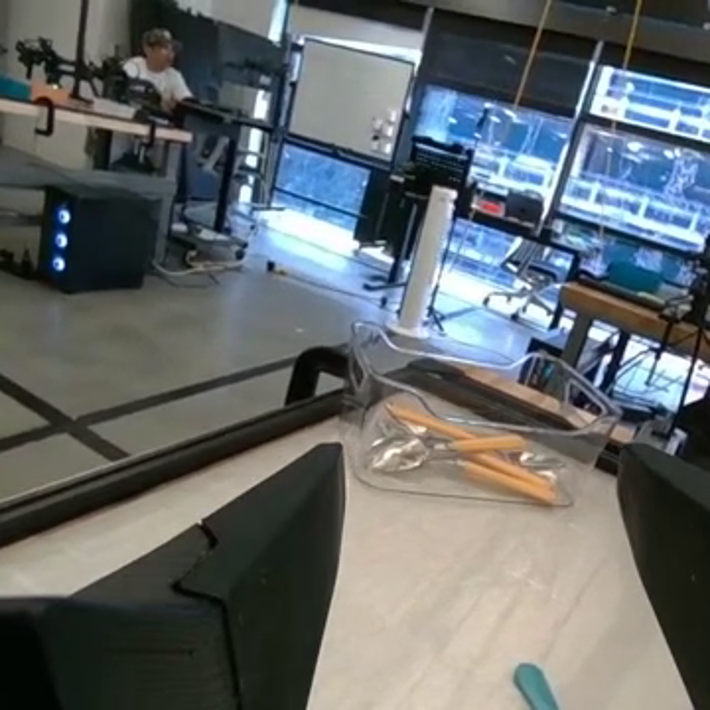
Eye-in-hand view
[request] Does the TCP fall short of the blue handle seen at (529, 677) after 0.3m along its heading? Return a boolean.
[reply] false
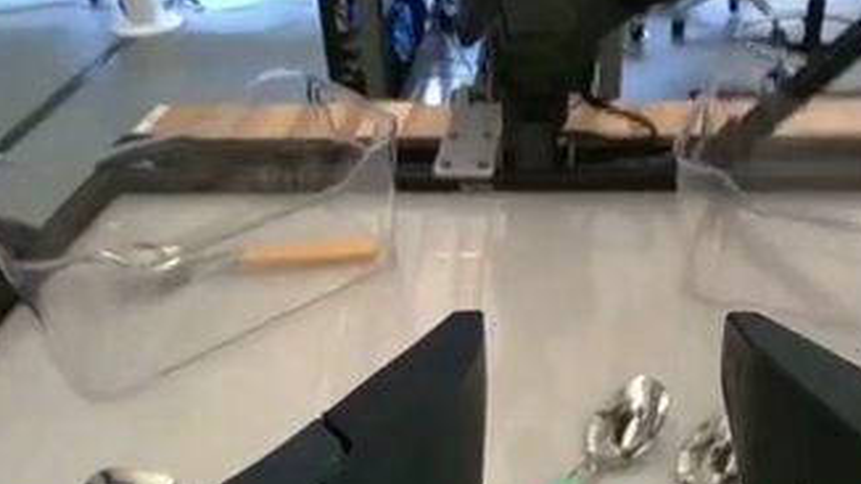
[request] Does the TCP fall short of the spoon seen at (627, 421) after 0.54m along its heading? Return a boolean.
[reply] false
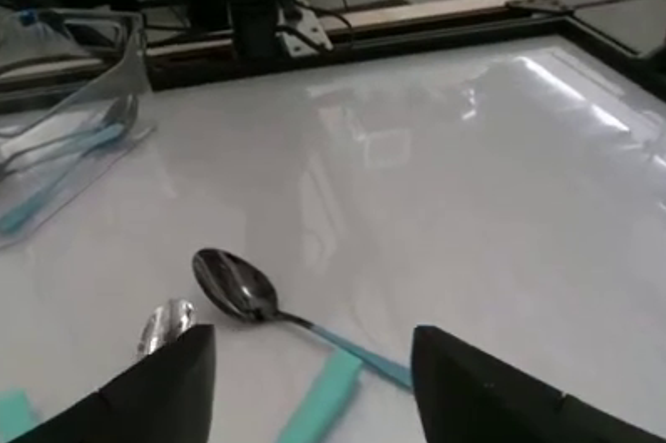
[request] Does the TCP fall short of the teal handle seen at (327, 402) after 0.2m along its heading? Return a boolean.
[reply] false
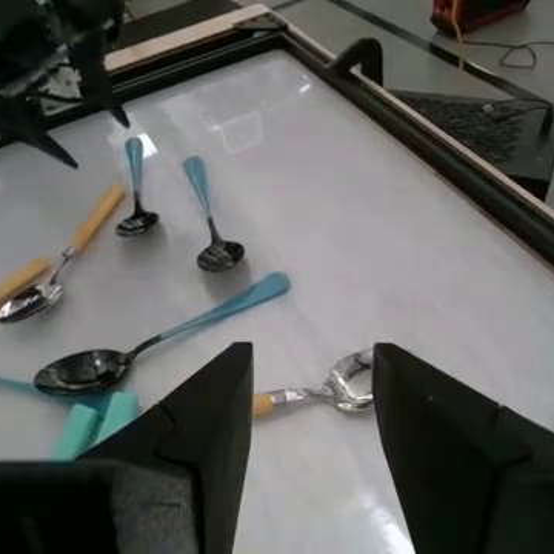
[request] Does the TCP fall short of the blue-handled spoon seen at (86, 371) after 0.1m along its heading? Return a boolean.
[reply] true
